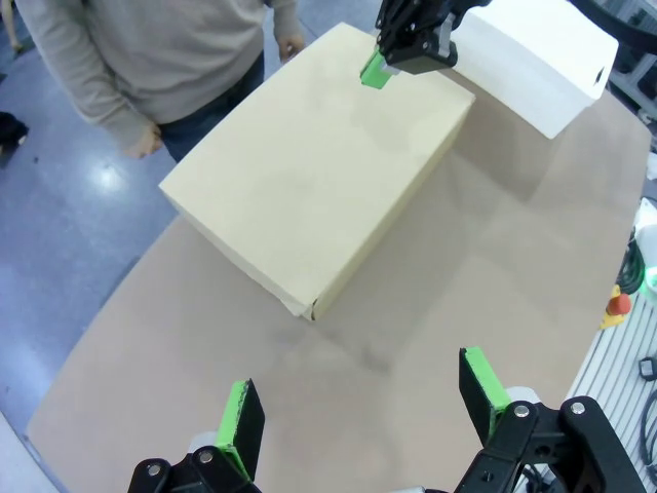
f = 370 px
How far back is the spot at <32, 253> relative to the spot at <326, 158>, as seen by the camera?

91.1 cm

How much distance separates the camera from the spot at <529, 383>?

45.2 cm

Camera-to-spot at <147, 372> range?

43.0 cm

